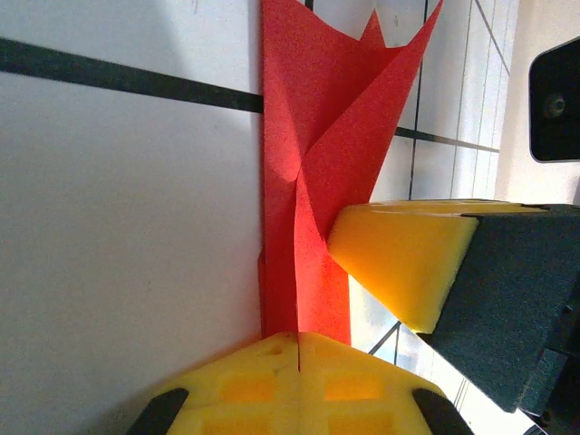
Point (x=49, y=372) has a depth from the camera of 5.3 centimeters.
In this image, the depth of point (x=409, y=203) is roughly 12.5 centimeters.
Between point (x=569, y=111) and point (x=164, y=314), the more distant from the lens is point (x=569, y=111).
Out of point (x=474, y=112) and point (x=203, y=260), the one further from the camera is point (x=474, y=112).
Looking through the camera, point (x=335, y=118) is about 10.5 centimeters away.
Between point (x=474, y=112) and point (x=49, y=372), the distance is 33.2 centimeters.
